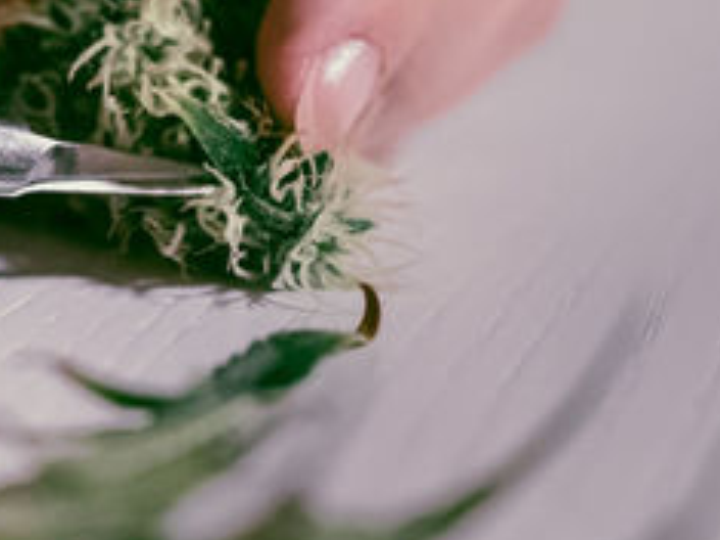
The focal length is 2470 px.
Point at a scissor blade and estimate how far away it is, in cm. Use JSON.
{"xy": [117, 173], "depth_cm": 27.0}
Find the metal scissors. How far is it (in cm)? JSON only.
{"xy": [16, 158], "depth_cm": 26.8}
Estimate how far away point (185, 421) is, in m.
0.243
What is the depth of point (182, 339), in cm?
26.4
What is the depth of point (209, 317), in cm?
26.9
